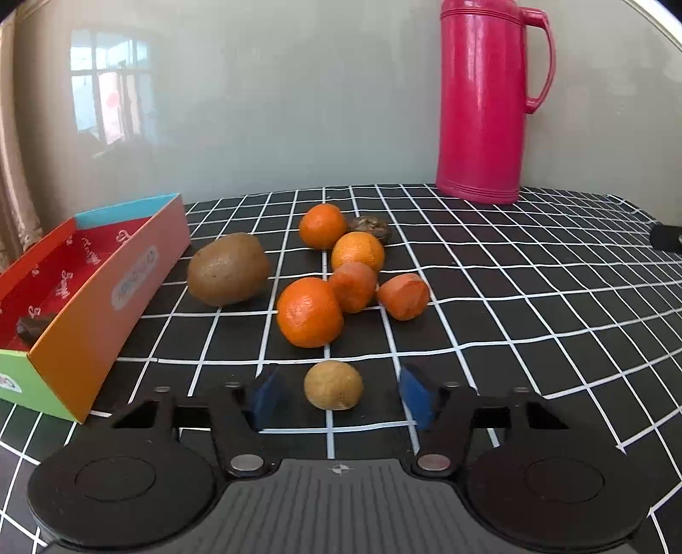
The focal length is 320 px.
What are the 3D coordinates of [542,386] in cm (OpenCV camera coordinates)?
(12.0, 5.5, 15.7)

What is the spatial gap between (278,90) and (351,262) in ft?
1.19

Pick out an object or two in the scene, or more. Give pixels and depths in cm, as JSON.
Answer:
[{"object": "thermos", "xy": [486, 102], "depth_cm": 33.9}, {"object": "small tan fruit", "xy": [333, 385], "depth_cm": 14.3}, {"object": "kiwi", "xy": [228, 269], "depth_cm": 20.8}, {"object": "table", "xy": [533, 307], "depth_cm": 21.7}, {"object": "coloured box", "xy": [89, 298], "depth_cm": 15.3}]

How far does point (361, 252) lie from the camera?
22.7 centimetres

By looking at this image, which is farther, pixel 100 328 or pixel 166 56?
pixel 166 56

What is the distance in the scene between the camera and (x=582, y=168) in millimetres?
490

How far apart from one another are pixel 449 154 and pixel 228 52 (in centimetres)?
37.5

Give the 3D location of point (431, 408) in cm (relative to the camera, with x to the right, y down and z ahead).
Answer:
(3.1, 3.9, 10.0)

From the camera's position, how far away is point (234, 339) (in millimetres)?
202

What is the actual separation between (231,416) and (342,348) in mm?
117

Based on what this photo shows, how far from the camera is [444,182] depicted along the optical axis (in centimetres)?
44.0

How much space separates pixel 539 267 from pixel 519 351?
0.13 metres

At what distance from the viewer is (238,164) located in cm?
46.8

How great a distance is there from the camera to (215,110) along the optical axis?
0.41 m

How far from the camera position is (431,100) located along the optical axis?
42.9 centimetres

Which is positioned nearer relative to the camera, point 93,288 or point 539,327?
point 93,288

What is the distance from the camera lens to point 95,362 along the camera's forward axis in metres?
0.16

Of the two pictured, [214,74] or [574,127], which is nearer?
[214,74]
